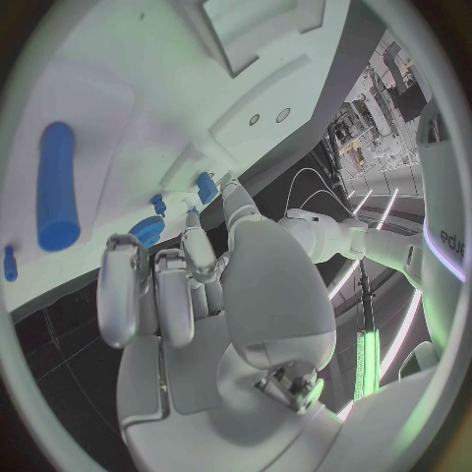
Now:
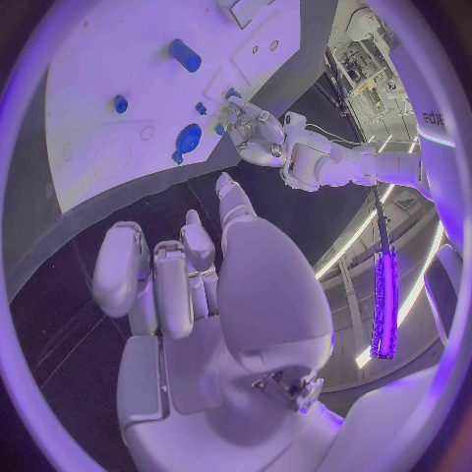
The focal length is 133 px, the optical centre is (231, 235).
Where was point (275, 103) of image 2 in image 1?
[267, 174]
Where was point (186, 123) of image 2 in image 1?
[141, 218]
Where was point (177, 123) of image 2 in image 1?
[124, 223]
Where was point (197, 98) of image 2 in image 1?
[151, 191]
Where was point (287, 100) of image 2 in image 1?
[280, 170]
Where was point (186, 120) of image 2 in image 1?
[138, 217]
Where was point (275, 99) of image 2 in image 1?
[268, 171]
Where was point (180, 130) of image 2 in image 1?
[131, 227]
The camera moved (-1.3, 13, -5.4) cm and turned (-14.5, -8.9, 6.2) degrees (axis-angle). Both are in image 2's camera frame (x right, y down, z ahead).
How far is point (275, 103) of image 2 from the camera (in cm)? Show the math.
Same point in image 1: (267, 174)
Lens distortion: too large to triangulate
Depth by eye ≈ 40.1 cm
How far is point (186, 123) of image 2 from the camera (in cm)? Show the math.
Same point in image 1: (141, 218)
Lens distortion: too large to triangulate
Depth by eye ≈ 21.3 cm
